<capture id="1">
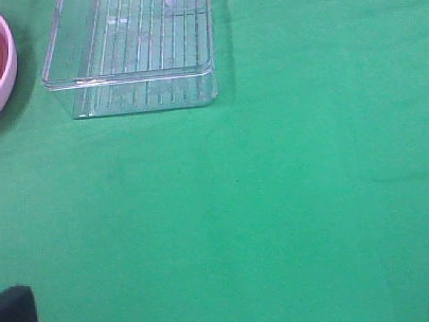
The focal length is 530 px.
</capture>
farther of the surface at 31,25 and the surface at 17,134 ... The surface at 31,25
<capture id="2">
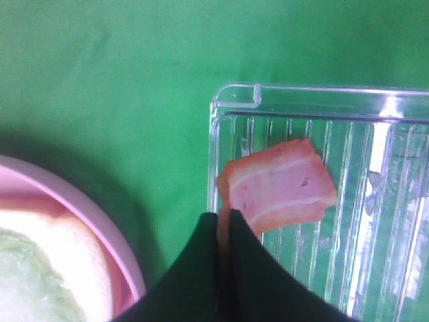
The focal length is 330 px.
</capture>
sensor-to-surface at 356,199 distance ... 0.21 m
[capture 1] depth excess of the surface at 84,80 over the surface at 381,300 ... 0.09 m
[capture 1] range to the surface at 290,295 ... 0.34 m
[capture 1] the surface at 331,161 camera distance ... 0.39 m
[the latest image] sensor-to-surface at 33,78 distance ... 0.21 m
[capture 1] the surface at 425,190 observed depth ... 0.37 m
